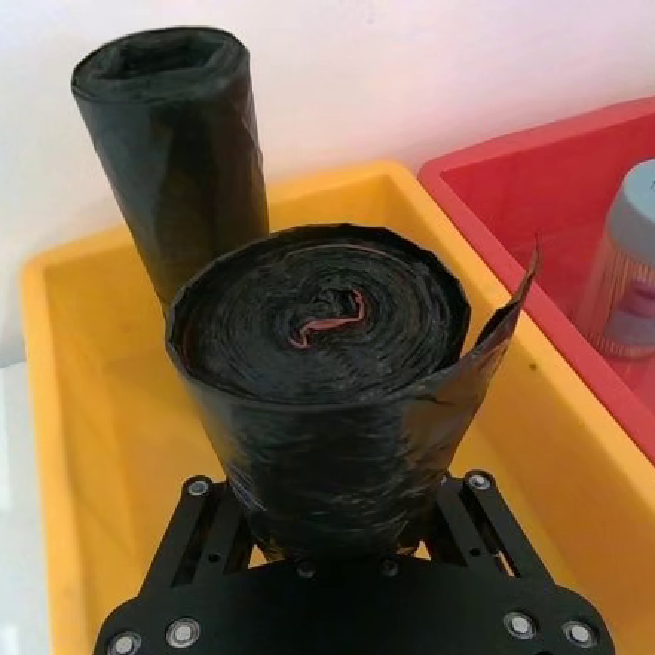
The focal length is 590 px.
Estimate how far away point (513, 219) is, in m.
0.31
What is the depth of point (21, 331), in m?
0.30
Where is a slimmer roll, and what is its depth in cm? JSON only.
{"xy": [176, 147], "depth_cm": 15.5}
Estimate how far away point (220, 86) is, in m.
0.15
